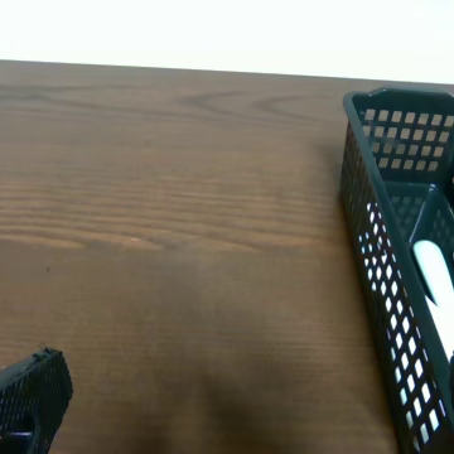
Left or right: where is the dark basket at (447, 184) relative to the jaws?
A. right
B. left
A
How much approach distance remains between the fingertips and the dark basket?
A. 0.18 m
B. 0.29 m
B
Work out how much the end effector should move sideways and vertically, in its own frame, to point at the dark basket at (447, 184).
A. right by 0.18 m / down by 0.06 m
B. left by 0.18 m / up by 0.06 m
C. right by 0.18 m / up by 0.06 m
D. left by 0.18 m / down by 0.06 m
A
